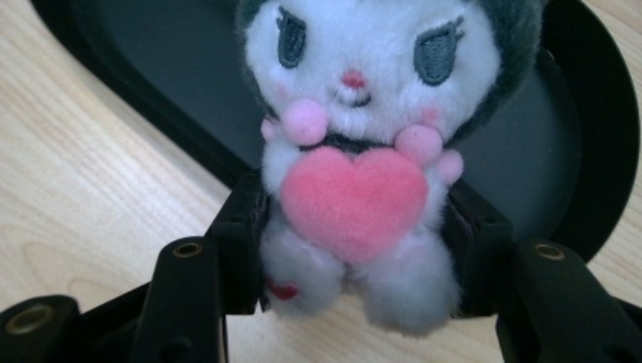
**Depth estimate for the surface at x=255, y=271, please. Report lengths in cm.**
The surface at x=255, y=271 sits about 7.2 centimeters away.

**Give the depth of the surface at x=379, y=114 relative to the camera. Report lengths in cm.**
About 6.1 centimeters from the camera.

**Give a pixel on the tray, and its distance along the optical axis in cm. If it isn't there, say "absent".**
x=591, y=152, 15.6 centimeters

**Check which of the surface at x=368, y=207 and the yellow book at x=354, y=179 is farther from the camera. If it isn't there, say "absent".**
absent

